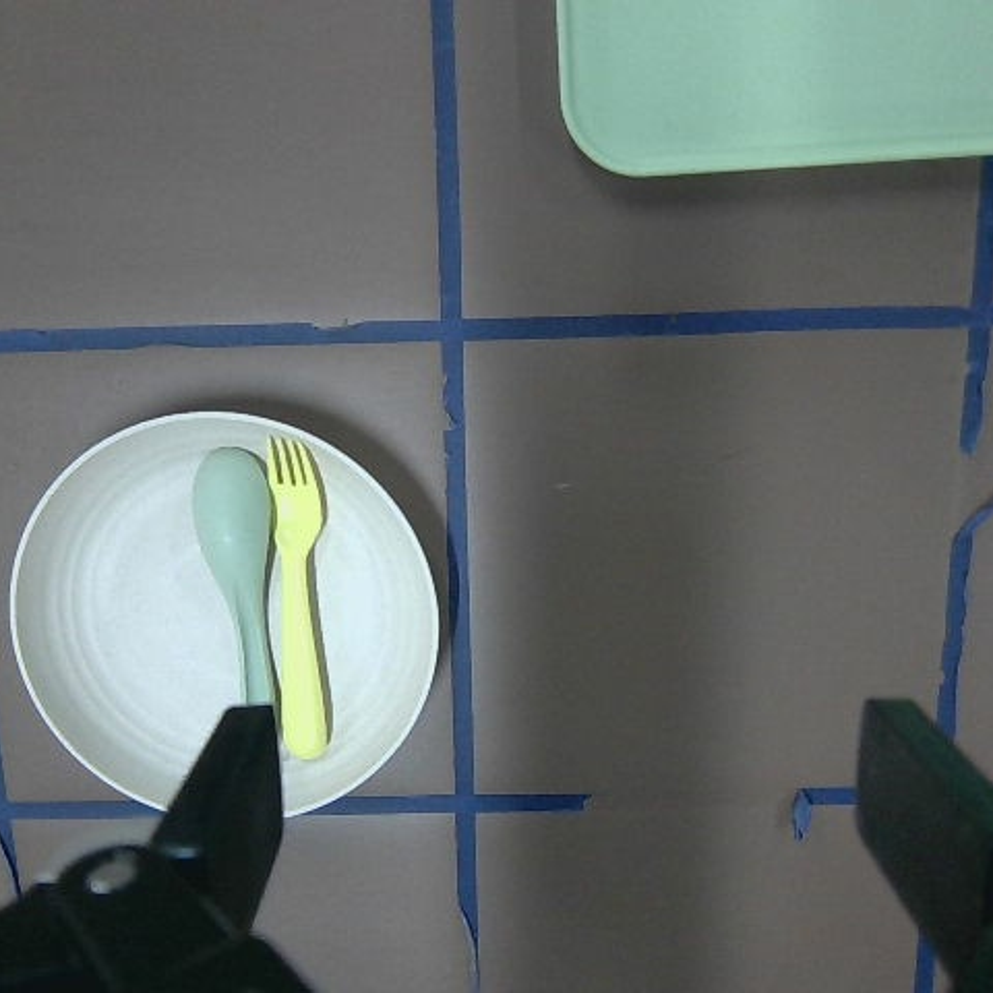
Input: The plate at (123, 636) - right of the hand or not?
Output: nope
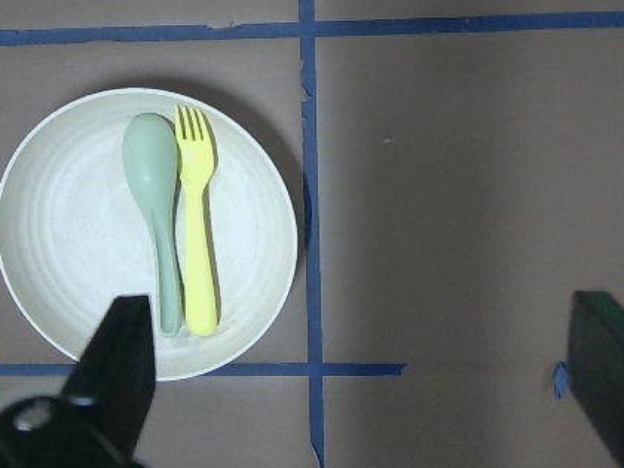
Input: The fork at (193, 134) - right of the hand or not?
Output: nope
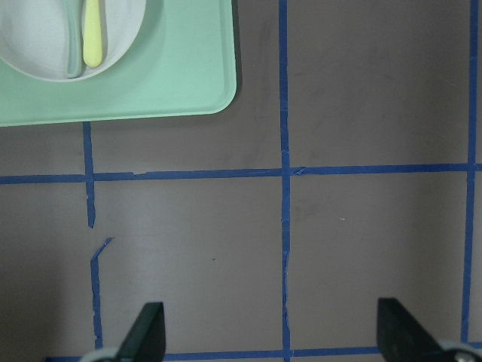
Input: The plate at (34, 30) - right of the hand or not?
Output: nope
